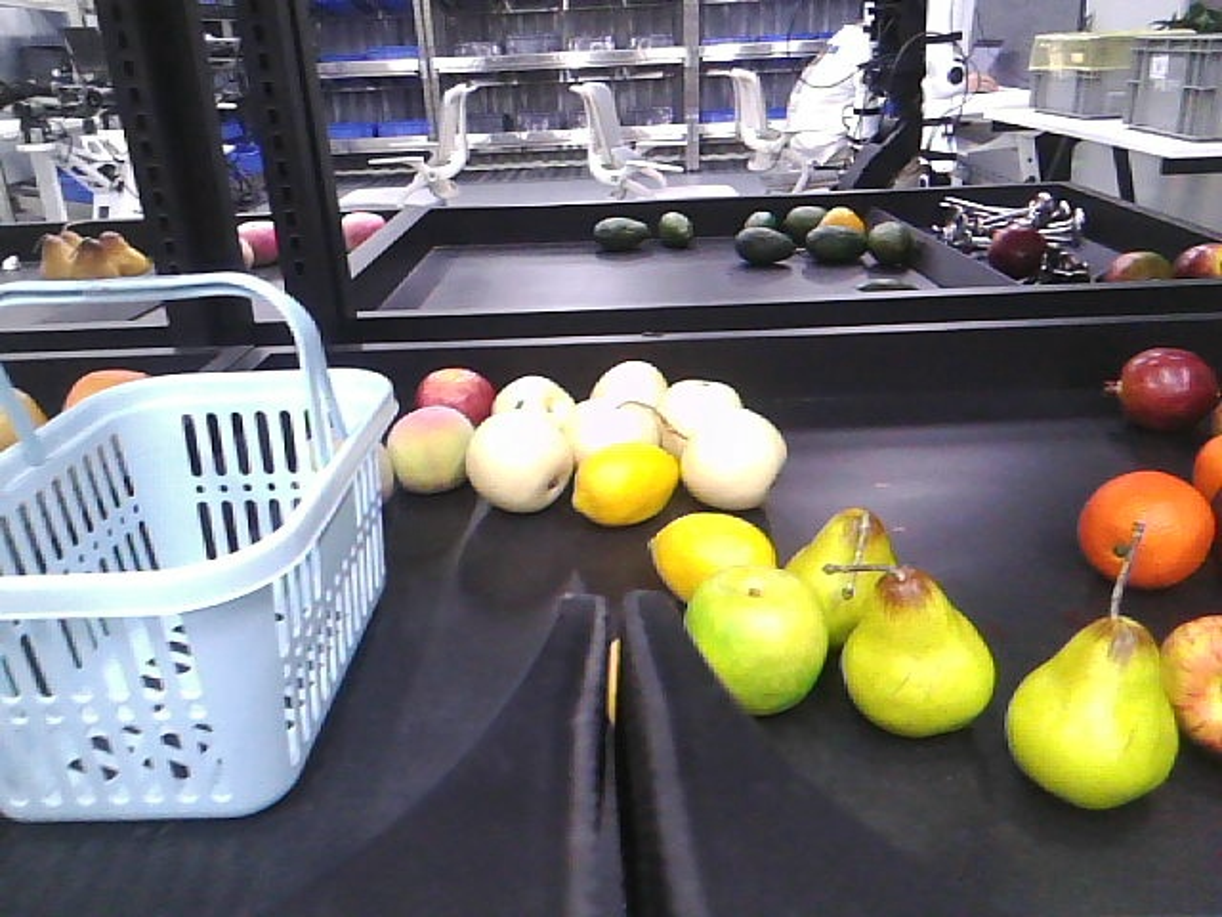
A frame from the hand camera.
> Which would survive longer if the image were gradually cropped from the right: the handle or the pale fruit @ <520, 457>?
the handle
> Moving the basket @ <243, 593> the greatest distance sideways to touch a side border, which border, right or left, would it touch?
right
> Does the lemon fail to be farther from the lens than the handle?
no
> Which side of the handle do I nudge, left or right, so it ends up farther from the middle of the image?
right
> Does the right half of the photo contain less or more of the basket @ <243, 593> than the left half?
less
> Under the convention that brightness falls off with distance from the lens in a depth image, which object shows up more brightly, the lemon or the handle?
the handle
